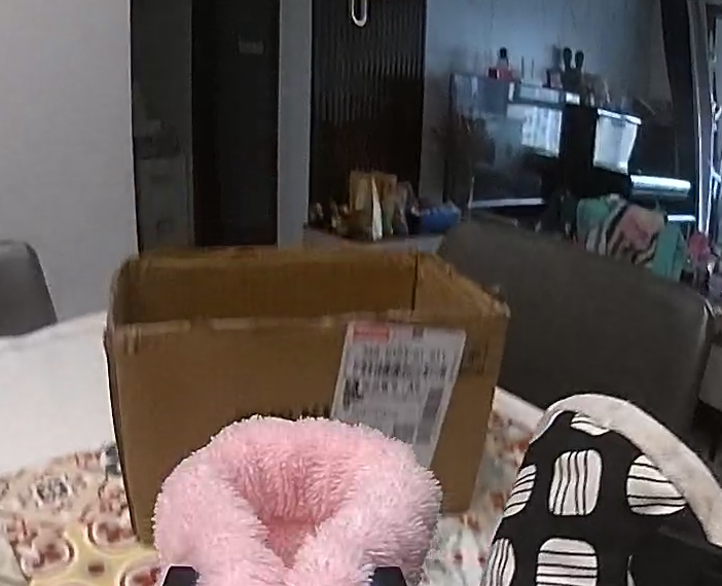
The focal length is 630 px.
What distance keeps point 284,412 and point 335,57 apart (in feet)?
8.68

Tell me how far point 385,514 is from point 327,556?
1.8cm

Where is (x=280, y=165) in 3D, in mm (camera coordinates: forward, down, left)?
(3031, -630, 377)

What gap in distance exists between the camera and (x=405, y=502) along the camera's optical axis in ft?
0.43

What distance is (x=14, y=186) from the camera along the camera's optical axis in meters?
1.35

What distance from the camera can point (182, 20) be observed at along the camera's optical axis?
3484mm

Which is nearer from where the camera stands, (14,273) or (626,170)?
(14,273)

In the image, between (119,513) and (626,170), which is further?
(626,170)

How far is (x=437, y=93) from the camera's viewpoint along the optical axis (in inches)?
124.77

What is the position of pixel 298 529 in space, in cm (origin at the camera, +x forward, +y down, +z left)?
(13.3, 5.2, 1.3)

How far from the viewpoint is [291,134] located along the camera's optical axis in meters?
2.92

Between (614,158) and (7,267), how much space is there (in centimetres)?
411.4

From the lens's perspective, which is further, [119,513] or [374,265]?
[374,265]

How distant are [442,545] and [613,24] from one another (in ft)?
14.99

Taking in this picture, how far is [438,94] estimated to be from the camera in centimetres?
317.5

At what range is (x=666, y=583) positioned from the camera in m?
0.12

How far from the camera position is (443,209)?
297.0 cm

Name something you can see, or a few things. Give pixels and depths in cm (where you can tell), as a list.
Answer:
- open cardboard box [307, 364]: 34.7 cm
- fluffy pink scrunchie-like band [291, 549]
